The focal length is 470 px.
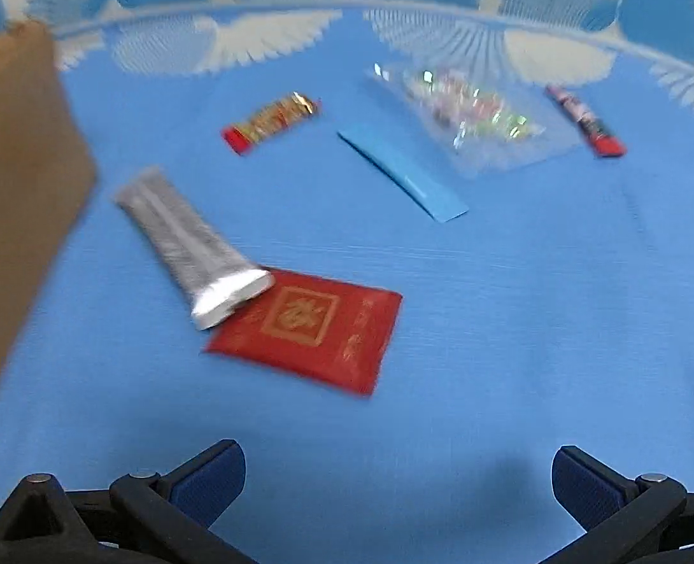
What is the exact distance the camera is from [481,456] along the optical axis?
19.4 centimetres

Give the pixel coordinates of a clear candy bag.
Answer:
(481, 116)

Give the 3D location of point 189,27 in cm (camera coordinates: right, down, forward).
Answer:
(-19.5, -30.8, 49.3)

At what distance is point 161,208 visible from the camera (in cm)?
29.0

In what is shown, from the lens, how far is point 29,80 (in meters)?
0.200

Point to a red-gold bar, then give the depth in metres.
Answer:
(270,122), 0.360 metres

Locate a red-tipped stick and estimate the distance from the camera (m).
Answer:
(586, 122), 0.353 m

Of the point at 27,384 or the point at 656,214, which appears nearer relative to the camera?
the point at 27,384

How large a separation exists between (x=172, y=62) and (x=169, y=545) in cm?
52.5

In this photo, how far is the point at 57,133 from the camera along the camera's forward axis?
0.764 feet

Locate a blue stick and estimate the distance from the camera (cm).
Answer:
[404, 176], 31.1 cm

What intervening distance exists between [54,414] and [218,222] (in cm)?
15.3

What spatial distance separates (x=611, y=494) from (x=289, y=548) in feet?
0.443

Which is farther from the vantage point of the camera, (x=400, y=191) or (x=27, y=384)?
(x=400, y=191)

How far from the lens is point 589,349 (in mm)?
226

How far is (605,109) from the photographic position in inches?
15.23

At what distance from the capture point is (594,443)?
0.192 m

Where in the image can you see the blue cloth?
(531, 323)

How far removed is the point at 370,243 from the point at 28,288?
0.203m

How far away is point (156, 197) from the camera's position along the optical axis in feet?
0.975

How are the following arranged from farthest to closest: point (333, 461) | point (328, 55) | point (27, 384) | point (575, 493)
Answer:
point (328, 55)
point (27, 384)
point (333, 461)
point (575, 493)

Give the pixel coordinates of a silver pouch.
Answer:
(188, 240)

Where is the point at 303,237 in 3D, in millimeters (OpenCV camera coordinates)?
(-26, -27, 284)
